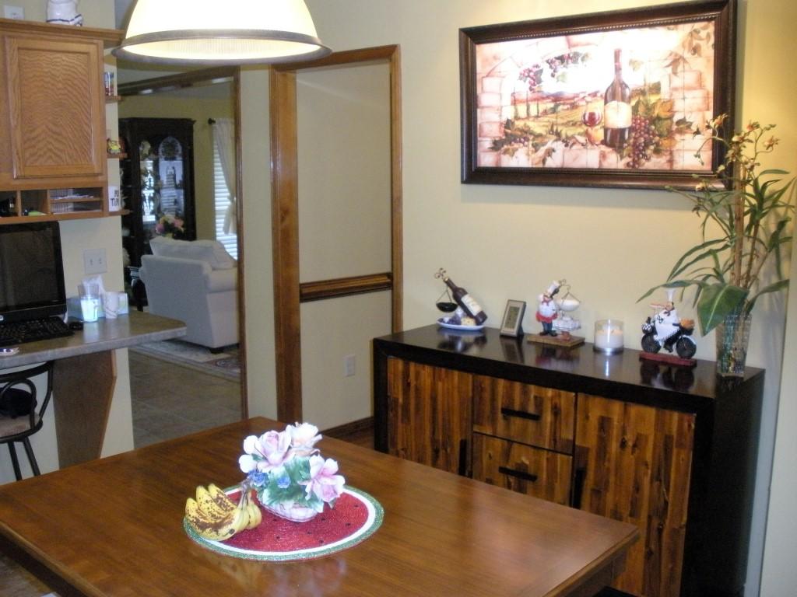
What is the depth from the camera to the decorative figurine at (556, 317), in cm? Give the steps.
Edge pixels: (558, 280), (558, 346)
True size parallel to the image plane: about 25.2 cm
Size in the image = 346 - 280 = 66 px
Focal length: about 830 px
Depth = focal length * true size / size in the image = 830 * 25.2 / 66 = 316.9 cm
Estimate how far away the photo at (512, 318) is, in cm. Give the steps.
Edge pixels: (515, 299), (509, 337)
True size parallel to the image plane: about 15.2 cm
Size in the image = sqrt((515 - 509)^2 + (337 - 299)^2) = 38 px
Depth = focal length * true size / size in the image = 830 * 15.2 / 38 = 332.0 cm
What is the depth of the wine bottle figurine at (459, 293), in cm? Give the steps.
Edge pixels: (436, 274), (486, 321)
True size parallel to the image plane: about 28.8 cm
Size in the image = sqrt((486 - 436)^2 + (321 - 274)^2) = 69 px
Depth = focal length * true size / size in the image = 830 * 28.8 / 69 = 346.4 cm
